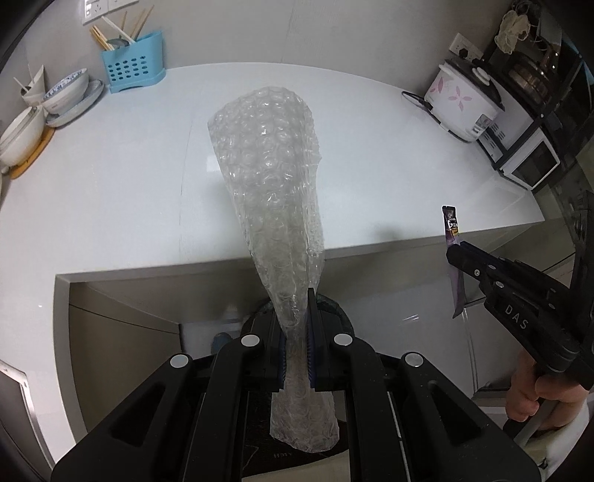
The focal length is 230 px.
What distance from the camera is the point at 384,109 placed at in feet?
1.55

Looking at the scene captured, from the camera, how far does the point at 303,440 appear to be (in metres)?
0.11

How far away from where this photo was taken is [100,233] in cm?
21.7

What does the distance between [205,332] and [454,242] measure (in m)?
1.02

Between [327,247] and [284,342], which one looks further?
[327,247]

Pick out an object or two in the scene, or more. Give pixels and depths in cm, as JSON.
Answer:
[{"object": "desk", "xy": [111, 185], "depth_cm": 24.7}]

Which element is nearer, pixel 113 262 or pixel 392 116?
pixel 113 262

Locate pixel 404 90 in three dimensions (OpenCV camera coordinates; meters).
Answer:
(0.384, -0.537, 0.597)

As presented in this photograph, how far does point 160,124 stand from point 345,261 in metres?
0.42

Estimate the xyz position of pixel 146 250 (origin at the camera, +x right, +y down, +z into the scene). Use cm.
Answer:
(-17.2, 0.8, 22.4)

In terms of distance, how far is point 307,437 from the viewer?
0.11 m

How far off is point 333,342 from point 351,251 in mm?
226

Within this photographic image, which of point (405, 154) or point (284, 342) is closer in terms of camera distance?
point (284, 342)

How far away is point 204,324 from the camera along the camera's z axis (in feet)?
3.09

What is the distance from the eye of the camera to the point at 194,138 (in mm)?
309

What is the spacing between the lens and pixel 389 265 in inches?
19.82

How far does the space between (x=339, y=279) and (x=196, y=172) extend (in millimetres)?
385

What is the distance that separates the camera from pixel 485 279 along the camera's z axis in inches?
4.77
